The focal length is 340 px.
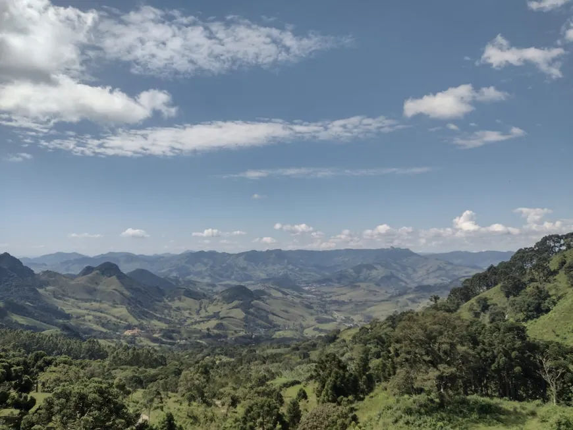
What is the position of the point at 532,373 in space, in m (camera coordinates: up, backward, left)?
(-29.26, -61.94, -45.35)

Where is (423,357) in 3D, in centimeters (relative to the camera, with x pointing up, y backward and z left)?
(-2248, -5284, -2160)

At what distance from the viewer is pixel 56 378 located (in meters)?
69.4

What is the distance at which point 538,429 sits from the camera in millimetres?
43469

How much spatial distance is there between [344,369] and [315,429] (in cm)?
2631

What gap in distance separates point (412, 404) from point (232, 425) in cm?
3145

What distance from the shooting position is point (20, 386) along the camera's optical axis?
2477 inches

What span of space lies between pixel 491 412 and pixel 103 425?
54.6 m

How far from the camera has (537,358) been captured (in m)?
61.6

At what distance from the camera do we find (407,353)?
54562mm

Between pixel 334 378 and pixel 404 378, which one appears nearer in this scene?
pixel 404 378

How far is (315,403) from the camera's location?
241ft

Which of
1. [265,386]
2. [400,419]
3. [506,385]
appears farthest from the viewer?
[265,386]

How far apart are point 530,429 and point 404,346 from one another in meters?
17.9

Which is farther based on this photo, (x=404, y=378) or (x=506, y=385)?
(x=506, y=385)

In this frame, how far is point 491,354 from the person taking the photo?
63.5 meters

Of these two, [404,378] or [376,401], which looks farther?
[376,401]

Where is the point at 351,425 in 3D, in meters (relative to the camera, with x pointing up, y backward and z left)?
(-31.03, -49.62, -9.58)

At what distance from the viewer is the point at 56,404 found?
40344 millimetres

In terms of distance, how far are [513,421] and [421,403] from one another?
12.2 m

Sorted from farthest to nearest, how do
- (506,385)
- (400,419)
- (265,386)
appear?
(265,386) > (506,385) > (400,419)

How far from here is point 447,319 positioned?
52.8 metres

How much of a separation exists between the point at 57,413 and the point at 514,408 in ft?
211
